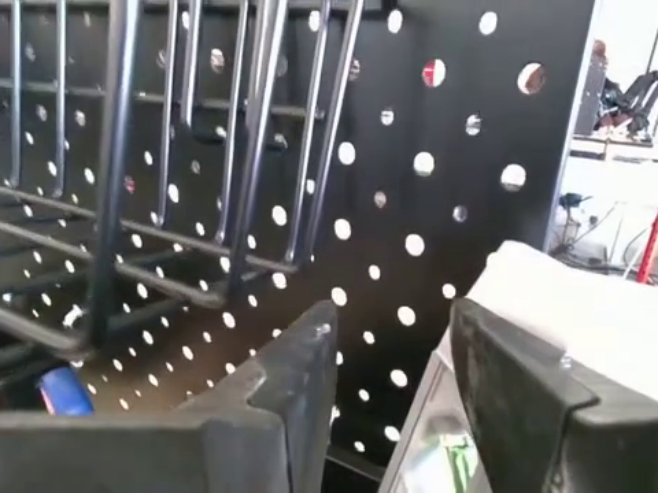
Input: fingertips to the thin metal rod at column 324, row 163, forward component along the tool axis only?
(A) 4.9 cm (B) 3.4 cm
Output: A
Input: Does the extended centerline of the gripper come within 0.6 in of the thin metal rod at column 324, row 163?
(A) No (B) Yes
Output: A
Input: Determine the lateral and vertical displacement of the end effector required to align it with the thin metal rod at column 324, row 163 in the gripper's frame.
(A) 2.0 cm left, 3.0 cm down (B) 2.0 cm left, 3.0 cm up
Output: B
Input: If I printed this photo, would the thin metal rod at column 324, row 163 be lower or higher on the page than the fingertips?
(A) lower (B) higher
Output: B
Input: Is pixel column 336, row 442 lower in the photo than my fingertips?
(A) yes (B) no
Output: A
